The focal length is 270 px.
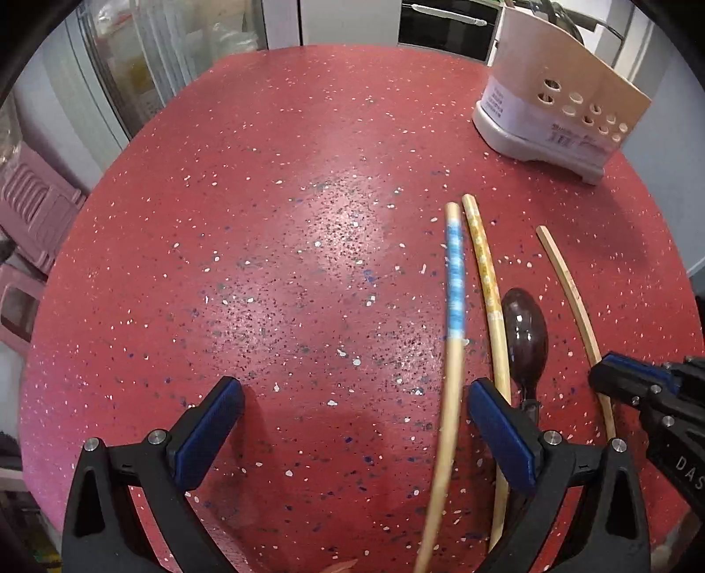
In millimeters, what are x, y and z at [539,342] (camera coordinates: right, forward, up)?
(92, 112, -20)

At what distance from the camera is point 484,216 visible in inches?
5.94

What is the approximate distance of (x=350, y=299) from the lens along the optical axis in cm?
12.7

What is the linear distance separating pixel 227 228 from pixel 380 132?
0.14 meters

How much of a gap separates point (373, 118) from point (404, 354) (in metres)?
0.19

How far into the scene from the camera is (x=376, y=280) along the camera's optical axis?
131 millimetres

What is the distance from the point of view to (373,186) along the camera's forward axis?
0.16 metres

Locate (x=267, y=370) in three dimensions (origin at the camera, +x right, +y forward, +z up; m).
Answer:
(-0.039, 0.113, -0.030)

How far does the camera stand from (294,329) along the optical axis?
12.1 centimetres

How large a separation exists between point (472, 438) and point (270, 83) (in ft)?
1.25

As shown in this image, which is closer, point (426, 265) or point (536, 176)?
point (426, 265)

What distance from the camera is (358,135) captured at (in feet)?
0.59

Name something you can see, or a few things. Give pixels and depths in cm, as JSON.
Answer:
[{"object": "yellow-patterned chopstick", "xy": [485, 282], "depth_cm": 12.5}, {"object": "blue-banded chopstick", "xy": [454, 309], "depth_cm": 11.9}]

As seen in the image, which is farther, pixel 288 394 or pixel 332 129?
pixel 332 129

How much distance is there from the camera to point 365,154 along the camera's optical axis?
0.558ft

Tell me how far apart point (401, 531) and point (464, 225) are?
16.3 cm

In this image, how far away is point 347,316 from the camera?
12.4 cm

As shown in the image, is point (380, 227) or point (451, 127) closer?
point (380, 227)
